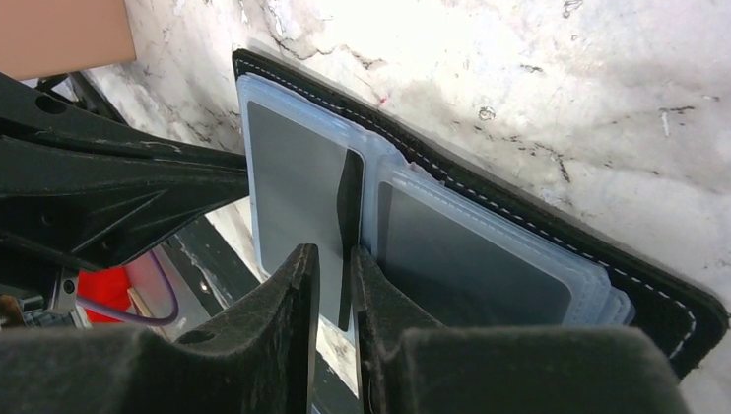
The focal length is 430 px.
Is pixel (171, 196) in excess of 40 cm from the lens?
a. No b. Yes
a.
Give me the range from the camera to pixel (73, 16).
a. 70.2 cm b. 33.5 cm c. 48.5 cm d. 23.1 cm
d.
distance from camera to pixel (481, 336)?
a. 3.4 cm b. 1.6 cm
a.
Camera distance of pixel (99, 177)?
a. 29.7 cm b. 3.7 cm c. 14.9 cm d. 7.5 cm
c.
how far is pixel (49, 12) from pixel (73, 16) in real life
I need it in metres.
0.011 m
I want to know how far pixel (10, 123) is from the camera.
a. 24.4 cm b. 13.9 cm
b.
